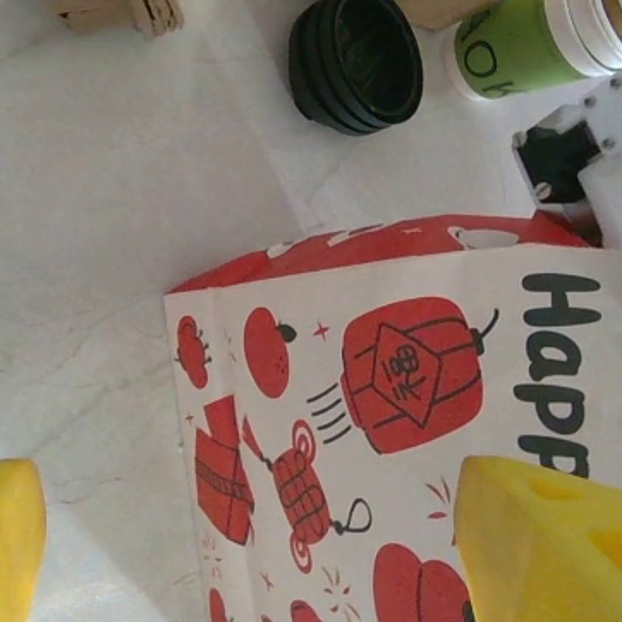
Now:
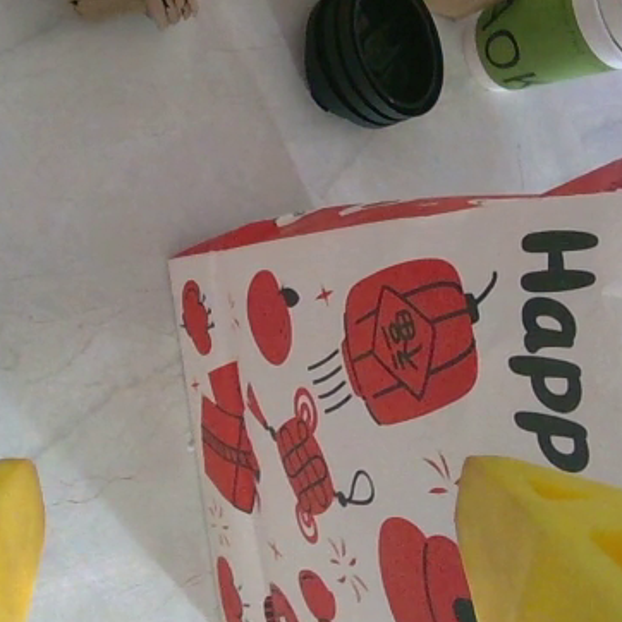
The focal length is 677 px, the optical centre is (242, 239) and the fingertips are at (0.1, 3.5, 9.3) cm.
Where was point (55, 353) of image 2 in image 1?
[47, 355]
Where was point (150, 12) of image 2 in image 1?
[137, 24]
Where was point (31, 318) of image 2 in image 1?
[23, 321]
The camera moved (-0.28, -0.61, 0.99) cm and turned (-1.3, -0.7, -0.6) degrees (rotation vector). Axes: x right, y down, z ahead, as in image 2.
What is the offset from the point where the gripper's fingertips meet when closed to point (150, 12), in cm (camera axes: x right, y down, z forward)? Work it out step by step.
Match in image 1: (137, 24)
Lens distortion: small
Without the rotation = (137, 24) rotated by (1.3, 0.7, 0.6) degrees = (147, 6)
Shift in y = 6 − 12 = -6 px, too small to triangulate
Depth ≈ 29.7 cm
Right of the camera = (x − centre x) × depth ÷ focal length = (150 − 242) × 29.7 ÷ 677 = -4.0 cm
Down from the camera = (y − centre y) × depth ÷ focal length = (12 − 239) × 29.7 ÷ 677 = -10.0 cm
From the fingertips = (right, down, depth) − fingertips = (-4.0, -10.0, 29.7) − (0.1, 3.5, 9.3) = (-4.1, -13.5, 20.4) cm
Would closing now pinch that exact spot? no
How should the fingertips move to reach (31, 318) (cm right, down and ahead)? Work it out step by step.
Match in image 1: (23, 321)
Lens distortion: small
Without the rotation = (23, 321) rotated by (1.3, 0.7, 0.6) degrees = (32, 303)
Shift in y = 303 − 318 = -15 px
Pixels from centre = 303 − 239 = 64 px
Depth = (focal length × move down − pixels from centre × move ahead) ÷ shift = (677 × (-0.61) − 64 × 0.99) ÷ (-15) = (-412.97 − 63.36) ÷ (-15) = -476.33 ÷ (-15) = 31.8 cm
Right of the camera = (x − centre x) × depth ÷ focal length = (31 − 242) × 31.8 ÷ 677 = -9.9 cm
Down from the camera = (y − centre y) × depth ÷ focal length = (318 − 239) × 31.8 ÷ 677 = 3.7 cm
From the fingertips = (right, down, depth) − fingertips = (-9.9, 3.7, 31.8) − (0.1, 3.5, 9.3) = (-10.0, 0.2, 22.5) cm
Would closing now pinch that exact spot? no
